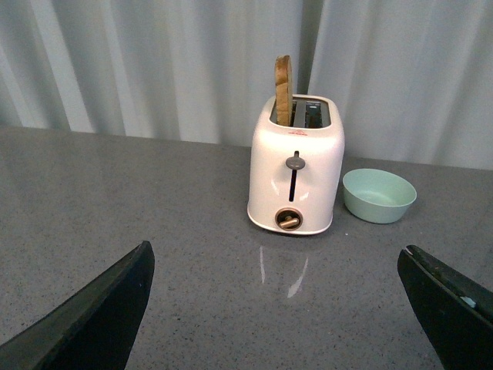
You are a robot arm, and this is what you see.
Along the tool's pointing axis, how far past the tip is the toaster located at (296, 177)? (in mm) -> 276 mm.
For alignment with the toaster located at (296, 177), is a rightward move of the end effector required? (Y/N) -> Y.
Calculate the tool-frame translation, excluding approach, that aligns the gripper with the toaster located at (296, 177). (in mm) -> 57 mm right, 117 mm down.
